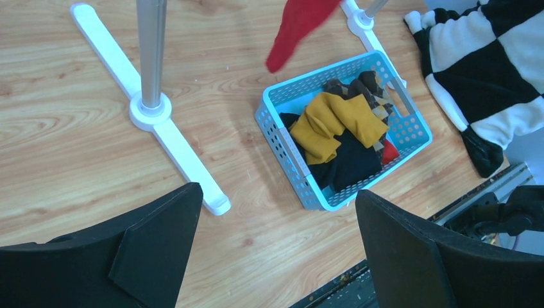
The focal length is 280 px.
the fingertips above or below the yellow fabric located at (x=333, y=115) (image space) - below
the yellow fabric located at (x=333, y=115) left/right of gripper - right
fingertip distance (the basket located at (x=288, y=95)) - 36.7 cm
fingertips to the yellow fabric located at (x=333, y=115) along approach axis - 27.7 cm
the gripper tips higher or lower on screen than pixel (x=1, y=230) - higher
